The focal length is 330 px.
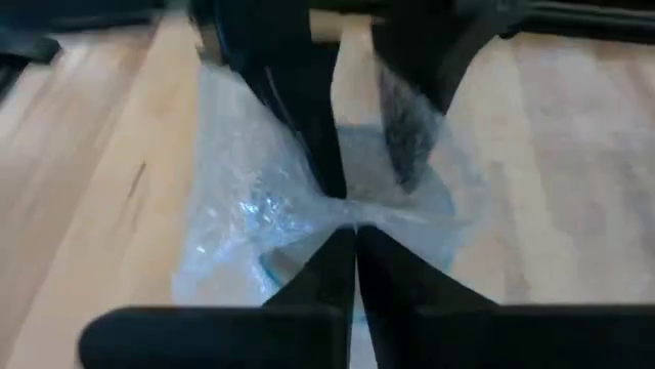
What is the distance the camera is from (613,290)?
9.29 inches

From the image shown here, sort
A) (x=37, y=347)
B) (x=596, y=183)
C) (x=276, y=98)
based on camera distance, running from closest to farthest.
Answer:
(x=276, y=98) < (x=37, y=347) < (x=596, y=183)

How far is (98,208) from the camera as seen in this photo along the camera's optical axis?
251mm

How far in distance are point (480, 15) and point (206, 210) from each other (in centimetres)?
19.5

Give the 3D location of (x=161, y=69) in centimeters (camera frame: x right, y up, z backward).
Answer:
(-15.9, 11.1, -31.6)

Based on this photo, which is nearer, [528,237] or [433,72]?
[433,72]

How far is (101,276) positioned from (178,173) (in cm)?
9.0

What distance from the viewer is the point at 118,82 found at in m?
0.31

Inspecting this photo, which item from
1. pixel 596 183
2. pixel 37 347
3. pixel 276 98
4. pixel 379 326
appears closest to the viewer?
pixel 379 326

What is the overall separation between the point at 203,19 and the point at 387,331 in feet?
0.30

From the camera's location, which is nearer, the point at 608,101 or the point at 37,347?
the point at 37,347

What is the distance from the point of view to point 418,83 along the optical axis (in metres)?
0.15

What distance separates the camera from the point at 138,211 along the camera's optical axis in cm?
25.1

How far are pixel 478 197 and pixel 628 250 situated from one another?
0.379 feet

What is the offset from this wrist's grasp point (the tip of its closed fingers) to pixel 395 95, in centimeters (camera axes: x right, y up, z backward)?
(2.4, 6.4, -5.8)

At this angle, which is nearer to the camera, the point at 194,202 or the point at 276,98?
the point at 276,98

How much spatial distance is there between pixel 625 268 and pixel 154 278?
34.1 centimetres

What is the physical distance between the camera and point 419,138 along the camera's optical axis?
0.531 ft

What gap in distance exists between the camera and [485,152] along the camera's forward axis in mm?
286

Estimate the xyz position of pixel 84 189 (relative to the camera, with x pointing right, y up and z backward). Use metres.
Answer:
(-0.190, -0.002, -0.258)

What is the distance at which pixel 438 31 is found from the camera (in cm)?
13.9

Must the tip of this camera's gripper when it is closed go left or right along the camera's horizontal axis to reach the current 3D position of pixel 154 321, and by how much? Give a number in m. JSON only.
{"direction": "left", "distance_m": 0.028}

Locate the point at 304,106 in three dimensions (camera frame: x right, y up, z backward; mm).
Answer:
(-8, 29, -120)

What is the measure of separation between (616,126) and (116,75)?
18.40 inches

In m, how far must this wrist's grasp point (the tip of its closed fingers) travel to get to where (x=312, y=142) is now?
0.04

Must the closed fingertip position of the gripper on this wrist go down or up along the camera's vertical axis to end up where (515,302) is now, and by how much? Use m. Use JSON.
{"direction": "down", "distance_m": 0.063}

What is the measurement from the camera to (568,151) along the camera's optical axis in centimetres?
28.9
